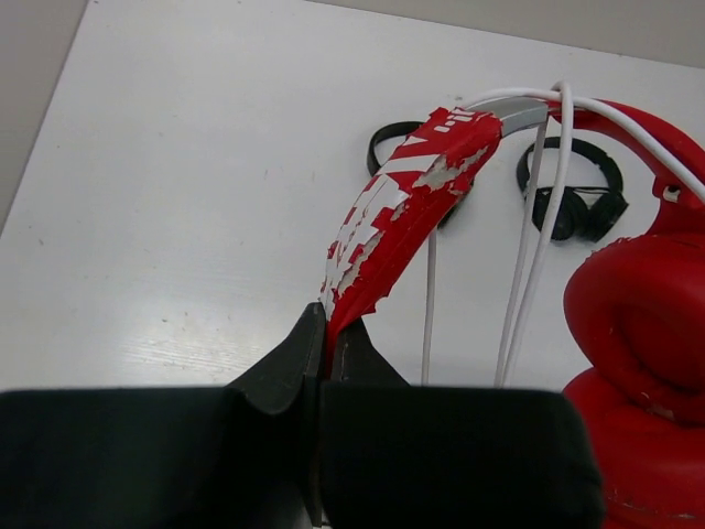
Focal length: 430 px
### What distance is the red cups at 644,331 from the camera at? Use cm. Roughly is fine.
around 17 centimeters

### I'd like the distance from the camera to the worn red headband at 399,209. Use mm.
around 108 millimeters

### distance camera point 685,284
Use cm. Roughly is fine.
around 15 centimeters

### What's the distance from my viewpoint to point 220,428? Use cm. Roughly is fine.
around 4 centimeters

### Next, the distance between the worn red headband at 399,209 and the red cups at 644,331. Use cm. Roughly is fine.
around 13 centimeters

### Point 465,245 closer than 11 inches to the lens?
nope

